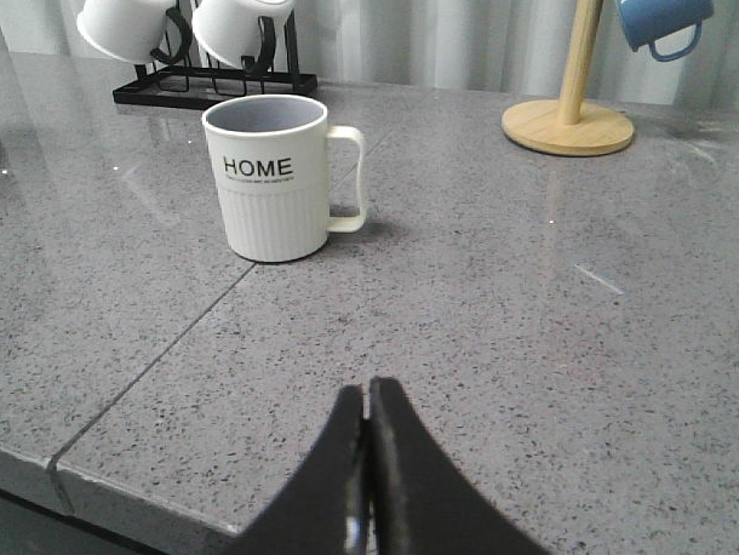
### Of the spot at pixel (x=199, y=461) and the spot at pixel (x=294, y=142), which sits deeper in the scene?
the spot at pixel (x=294, y=142)

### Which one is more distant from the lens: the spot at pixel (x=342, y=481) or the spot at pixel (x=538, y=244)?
the spot at pixel (x=538, y=244)

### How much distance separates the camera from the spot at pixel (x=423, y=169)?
22.0 inches

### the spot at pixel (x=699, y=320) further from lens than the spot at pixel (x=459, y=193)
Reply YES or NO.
NO

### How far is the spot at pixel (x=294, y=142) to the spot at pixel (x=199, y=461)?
7.6 inches

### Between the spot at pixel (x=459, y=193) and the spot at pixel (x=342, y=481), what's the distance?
17.7 inches

